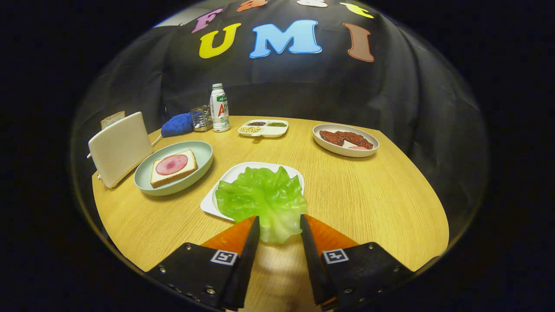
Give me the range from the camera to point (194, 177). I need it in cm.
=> 21.8 centimetres.
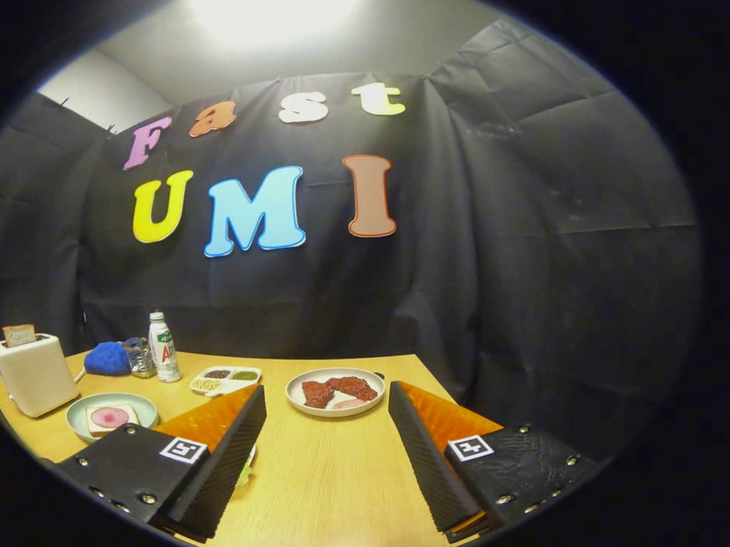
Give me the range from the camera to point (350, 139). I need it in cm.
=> 62.4 centimetres.
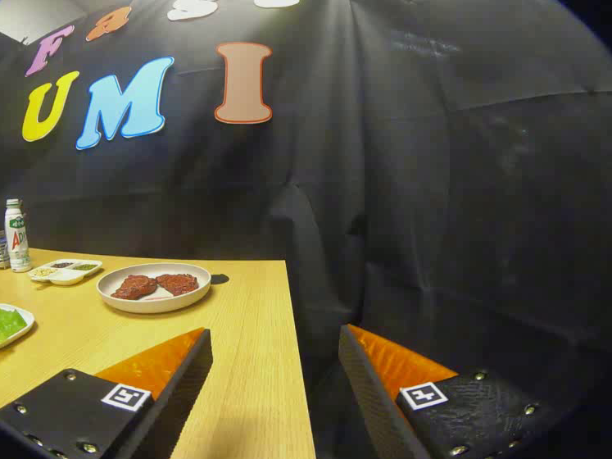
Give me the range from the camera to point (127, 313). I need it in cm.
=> 28.4 centimetres.
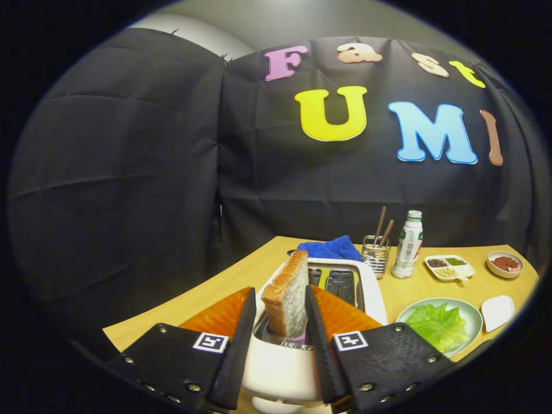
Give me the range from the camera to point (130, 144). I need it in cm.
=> 50.7 centimetres.
